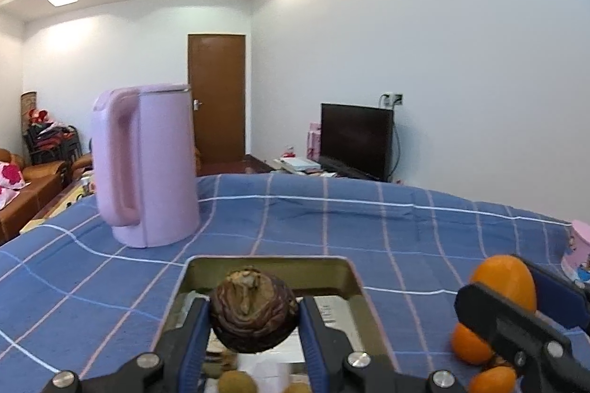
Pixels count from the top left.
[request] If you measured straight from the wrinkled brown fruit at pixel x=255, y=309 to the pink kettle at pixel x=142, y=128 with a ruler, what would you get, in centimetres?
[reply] 28.3 cm
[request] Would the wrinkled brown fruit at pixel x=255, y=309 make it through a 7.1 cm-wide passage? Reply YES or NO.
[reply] YES
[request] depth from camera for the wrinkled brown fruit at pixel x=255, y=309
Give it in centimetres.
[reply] 10.7 cm
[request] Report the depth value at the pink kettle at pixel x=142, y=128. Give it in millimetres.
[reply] 307 mm
